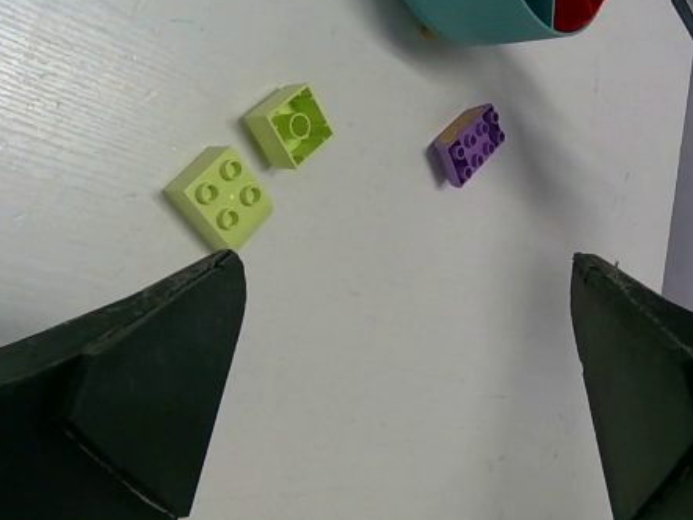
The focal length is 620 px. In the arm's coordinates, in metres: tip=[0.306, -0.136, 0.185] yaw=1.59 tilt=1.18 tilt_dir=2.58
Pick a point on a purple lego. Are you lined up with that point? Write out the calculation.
Purple lego: at (472, 137)
Spot straight below the gripper: (87, 236)
Offset right in the picture ≈ 0.241 m
Offset up in the picture ≈ 0.058 m
Picture right, in the arm's axes = (cos(yaw), sin(yaw)) = (cos(1.59), sin(1.59)) = (-0.019, 1.000)
Picture up, in the arm's axes = (-sin(yaw), cos(yaw)) = (-1.000, -0.019)
Move = offset right × picture right + offset up × picture up = 0.241 × (-0.019, 1.000) + 0.058 × (-1.000, -0.019) = (-0.063, 0.240) m
Goal = tip + move = (0.306, -0.136) + (-0.063, 0.240) = (0.243, 0.104) m
Distance to move = √((-0.063)² + 0.240²) = 0.248 m
Lined up (within 0.02 m)? 0.248 ≥ 0.02, so no
